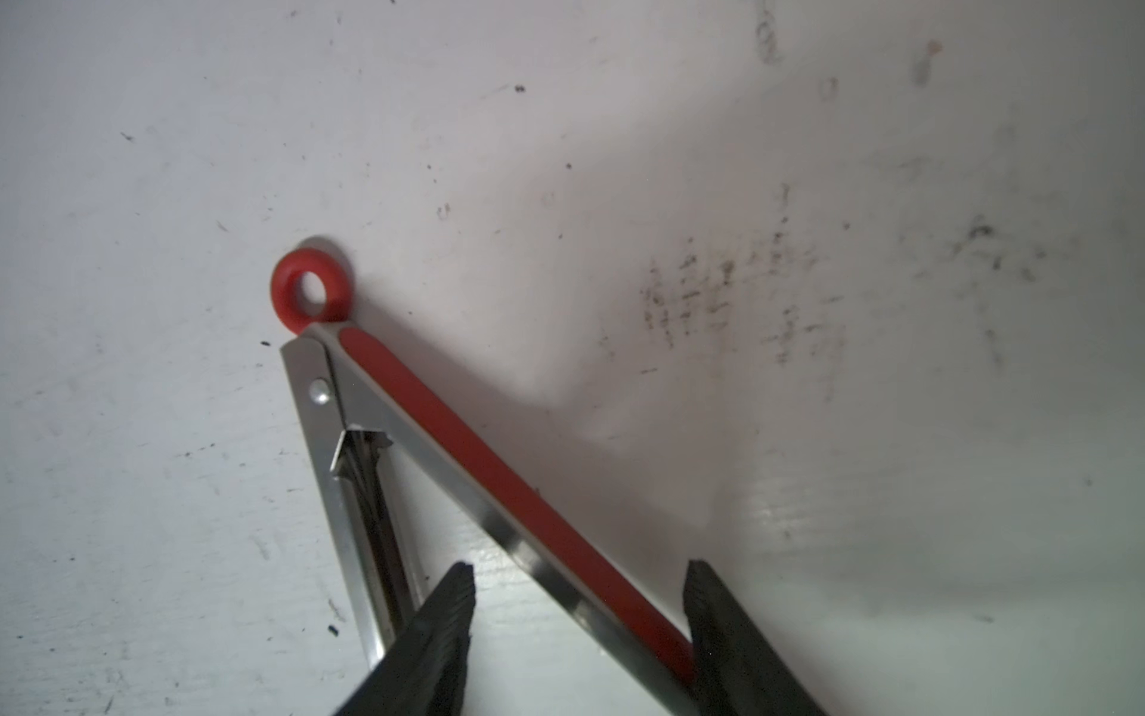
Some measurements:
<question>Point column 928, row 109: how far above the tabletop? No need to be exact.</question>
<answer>0 centimeters</answer>
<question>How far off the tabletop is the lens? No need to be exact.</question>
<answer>10 centimeters</answer>
